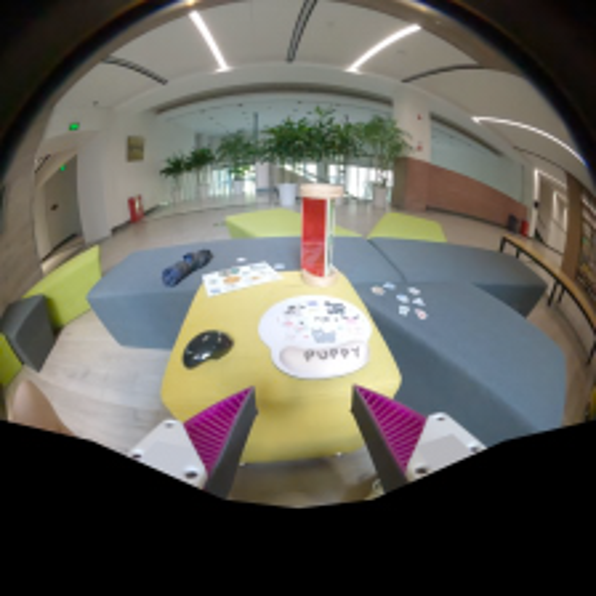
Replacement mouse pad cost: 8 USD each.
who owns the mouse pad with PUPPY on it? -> The photo can't tell me who owns it.
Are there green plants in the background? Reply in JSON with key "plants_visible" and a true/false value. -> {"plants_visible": true}
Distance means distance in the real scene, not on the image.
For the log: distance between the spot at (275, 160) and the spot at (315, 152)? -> 0.72 m
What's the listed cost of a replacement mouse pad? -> 8 USD each
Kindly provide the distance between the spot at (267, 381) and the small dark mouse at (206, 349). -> 0.12 m
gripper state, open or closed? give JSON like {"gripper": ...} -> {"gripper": "open"}
